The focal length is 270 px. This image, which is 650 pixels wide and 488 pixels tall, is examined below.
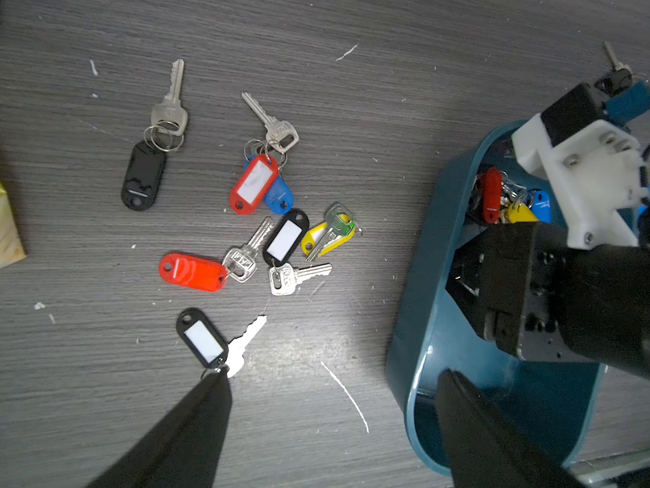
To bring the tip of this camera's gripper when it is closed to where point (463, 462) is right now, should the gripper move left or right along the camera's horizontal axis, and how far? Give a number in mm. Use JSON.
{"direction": "right", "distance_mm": 39}

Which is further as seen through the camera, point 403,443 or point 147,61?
point 403,443

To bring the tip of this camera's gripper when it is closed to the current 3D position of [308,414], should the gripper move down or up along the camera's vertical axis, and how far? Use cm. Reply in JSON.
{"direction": "down", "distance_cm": 8.9}

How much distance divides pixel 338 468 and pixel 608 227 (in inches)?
10.27

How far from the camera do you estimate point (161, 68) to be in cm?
19.8

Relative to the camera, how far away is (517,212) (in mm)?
253

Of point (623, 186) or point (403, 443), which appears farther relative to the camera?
point (403, 443)

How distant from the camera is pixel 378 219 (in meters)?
0.241

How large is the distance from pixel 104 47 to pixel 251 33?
4.07 inches

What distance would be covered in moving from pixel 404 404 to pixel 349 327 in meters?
0.074

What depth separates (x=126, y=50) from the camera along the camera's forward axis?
7.60 inches

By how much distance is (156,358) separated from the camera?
0.692 feet

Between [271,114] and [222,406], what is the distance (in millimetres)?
193

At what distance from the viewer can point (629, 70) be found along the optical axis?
0.953 feet

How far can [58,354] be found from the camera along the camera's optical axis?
0.197 metres

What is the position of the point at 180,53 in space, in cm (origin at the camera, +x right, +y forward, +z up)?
(-10.8, 20.0, 13.4)

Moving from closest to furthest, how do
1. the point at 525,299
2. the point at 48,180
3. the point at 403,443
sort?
the point at 525,299 < the point at 48,180 < the point at 403,443

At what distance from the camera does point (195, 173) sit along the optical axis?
0.683 feet

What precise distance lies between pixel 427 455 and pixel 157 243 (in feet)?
0.766

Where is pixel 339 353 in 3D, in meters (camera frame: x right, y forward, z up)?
(0.013, 0.242, -0.090)

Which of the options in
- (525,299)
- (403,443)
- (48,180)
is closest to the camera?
(525,299)

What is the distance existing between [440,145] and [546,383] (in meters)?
0.221

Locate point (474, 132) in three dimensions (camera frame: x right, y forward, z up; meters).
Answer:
(0.143, 0.256, 0.100)

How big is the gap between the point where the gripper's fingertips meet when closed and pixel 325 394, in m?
0.163

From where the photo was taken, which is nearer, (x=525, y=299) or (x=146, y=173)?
(x=525, y=299)

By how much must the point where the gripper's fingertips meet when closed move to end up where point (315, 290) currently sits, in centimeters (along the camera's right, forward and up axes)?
(-0.8, 13.7, 1.1)

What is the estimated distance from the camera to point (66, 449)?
0.203m
